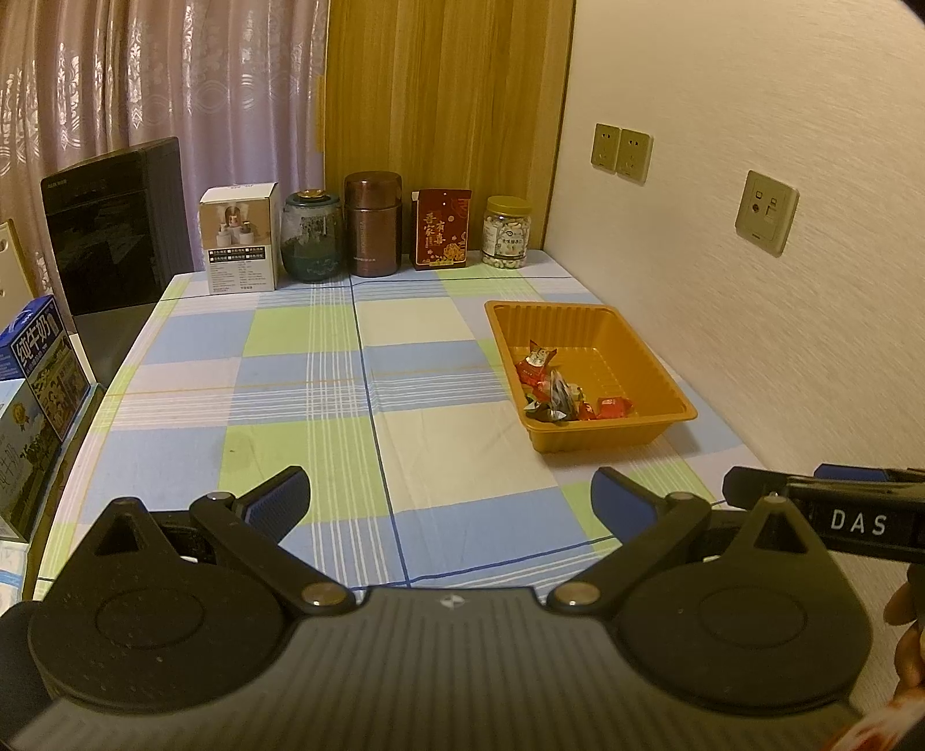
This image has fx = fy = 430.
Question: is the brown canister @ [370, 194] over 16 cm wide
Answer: No

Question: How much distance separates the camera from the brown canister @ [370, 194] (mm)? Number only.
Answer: 731

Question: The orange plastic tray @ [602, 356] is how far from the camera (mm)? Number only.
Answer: 633

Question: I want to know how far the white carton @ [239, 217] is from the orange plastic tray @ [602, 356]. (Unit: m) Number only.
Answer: 0.639

